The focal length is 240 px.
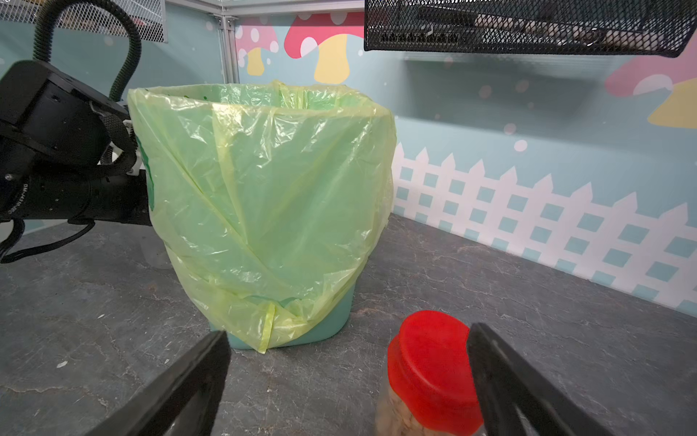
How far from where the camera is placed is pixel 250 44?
28.60 inches

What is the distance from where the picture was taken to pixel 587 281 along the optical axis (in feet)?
1.497

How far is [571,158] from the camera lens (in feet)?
1.492

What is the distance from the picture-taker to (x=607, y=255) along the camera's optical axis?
18.44 inches

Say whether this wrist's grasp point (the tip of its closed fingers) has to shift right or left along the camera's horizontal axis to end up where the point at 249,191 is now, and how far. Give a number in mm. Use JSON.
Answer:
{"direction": "left", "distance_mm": 68}

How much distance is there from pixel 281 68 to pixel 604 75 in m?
0.704

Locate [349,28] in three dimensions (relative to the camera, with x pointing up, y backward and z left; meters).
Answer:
(0.402, -0.577, -0.016)

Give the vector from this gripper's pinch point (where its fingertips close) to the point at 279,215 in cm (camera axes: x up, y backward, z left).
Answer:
(4.8, -9.5, 5.0)

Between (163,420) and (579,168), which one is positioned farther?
(579,168)

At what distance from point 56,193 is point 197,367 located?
10.20 inches

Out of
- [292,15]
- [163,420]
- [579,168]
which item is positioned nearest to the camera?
[163,420]

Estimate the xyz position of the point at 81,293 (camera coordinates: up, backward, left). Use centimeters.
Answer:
(-10.9, -34.6, 37.3)

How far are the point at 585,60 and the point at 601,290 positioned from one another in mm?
375

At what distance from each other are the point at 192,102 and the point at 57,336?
34.6cm

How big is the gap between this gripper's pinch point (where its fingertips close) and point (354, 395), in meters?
0.217

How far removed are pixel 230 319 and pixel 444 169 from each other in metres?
0.518

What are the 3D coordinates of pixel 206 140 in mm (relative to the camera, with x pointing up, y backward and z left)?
(44, -164, 92)

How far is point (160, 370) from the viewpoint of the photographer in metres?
0.270

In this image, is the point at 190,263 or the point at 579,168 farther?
the point at 579,168

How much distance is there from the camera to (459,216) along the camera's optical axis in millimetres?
584

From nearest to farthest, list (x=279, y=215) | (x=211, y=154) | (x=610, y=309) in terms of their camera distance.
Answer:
(x=211, y=154) < (x=279, y=215) < (x=610, y=309)

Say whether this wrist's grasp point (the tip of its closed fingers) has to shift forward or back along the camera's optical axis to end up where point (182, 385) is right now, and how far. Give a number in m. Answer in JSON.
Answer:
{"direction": "back", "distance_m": 0.024}

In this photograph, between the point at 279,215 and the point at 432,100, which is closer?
the point at 279,215

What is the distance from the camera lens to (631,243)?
0.446m

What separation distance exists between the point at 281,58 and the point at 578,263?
846 millimetres

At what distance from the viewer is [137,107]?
166 millimetres

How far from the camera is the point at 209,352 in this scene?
0.085m
